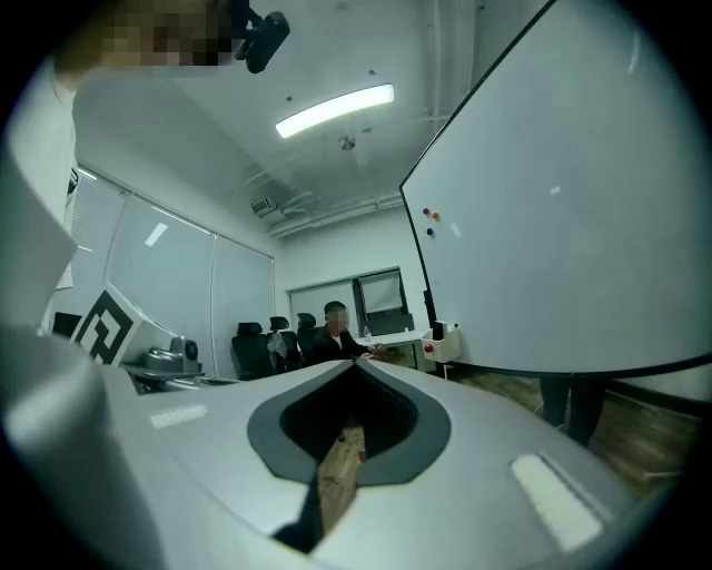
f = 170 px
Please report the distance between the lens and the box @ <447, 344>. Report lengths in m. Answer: 0.532 metres from the camera.
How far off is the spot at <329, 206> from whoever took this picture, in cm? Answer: The depth is 268.7 centimetres.
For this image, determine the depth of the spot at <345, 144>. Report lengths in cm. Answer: It's roughly 148.2 centimetres from the lens.
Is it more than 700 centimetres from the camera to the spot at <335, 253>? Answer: No.
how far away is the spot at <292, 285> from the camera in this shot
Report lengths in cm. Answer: It's about 299.3 centimetres away.
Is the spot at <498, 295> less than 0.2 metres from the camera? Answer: No.
